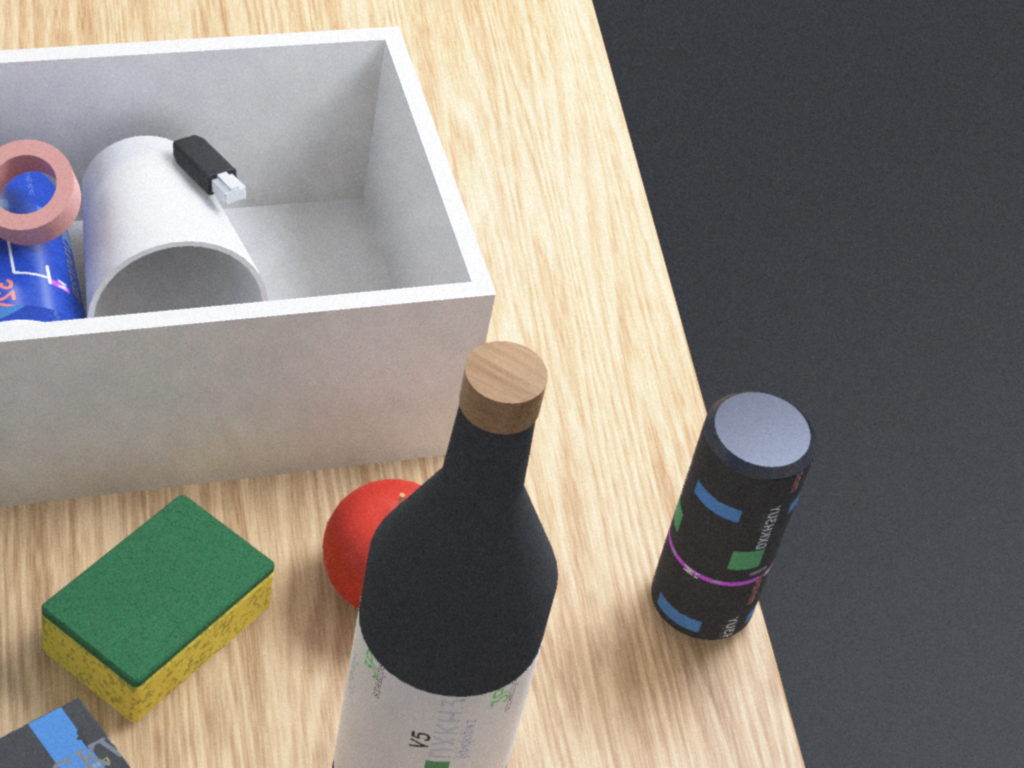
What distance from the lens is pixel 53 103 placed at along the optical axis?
3.838 ft

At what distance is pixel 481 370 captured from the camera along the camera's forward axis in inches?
31.57

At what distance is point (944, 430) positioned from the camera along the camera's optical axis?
2442mm

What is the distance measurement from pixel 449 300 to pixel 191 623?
19.6cm

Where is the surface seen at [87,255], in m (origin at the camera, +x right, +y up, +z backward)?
(-0.214, 0.065, -1.134)

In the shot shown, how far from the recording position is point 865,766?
2.133 meters

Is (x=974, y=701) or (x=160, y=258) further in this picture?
(x=974, y=701)

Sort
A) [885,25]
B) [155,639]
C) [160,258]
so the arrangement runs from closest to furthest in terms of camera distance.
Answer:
[155,639] → [160,258] → [885,25]

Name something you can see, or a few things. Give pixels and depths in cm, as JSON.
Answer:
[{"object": "sponge", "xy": [156, 607], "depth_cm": 103.5}, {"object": "cup", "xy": [150, 218], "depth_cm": 111.3}]

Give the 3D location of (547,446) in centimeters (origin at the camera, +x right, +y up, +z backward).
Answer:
(1.9, -3.3, -118.4)

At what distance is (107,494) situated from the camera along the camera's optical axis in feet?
3.670

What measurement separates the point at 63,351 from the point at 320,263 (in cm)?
24.0

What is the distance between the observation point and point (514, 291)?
4.122ft

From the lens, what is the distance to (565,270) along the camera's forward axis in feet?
4.179

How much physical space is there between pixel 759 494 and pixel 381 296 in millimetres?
203

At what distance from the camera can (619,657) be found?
1.100 meters

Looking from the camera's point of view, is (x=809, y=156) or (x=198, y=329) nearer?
(x=198, y=329)

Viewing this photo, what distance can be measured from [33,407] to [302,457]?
147mm
